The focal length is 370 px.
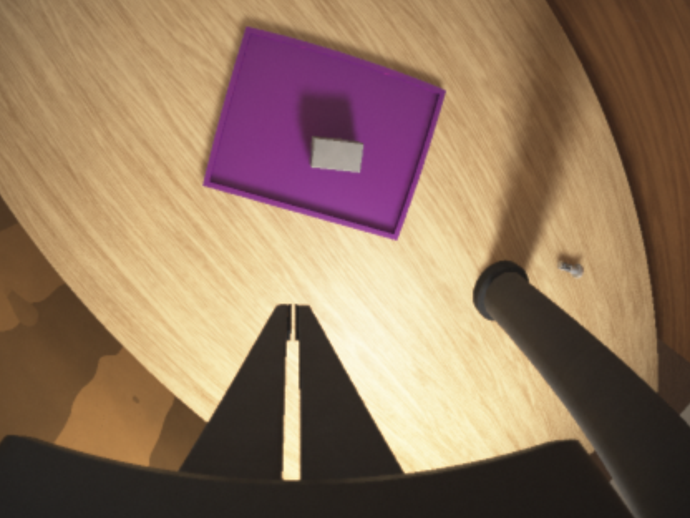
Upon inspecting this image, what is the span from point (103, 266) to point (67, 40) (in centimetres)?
31.3

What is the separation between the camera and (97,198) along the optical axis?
15.80 inches

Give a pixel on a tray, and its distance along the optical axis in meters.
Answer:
(322, 102), 0.399 meters

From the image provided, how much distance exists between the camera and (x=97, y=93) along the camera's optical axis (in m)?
0.353

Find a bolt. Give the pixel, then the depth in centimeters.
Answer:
(571,269), 52.1 centimeters

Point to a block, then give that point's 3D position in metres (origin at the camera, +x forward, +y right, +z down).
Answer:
(335, 153), at (0.381, -0.008, -0.110)

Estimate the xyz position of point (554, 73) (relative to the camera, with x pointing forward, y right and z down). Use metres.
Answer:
(0.425, 0.306, -0.241)

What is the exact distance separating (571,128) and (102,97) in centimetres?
64.2

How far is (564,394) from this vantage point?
306 mm

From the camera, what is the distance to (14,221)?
18.47 inches

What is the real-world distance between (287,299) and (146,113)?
29.7cm

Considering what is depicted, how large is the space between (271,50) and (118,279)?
362mm

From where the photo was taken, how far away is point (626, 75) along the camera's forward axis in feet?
1.569

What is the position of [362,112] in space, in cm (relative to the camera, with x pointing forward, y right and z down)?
(40.9, 2.3, -16.8)

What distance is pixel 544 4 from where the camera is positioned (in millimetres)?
387

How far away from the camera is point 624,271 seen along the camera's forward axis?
1.871 ft

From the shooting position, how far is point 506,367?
0.593 m
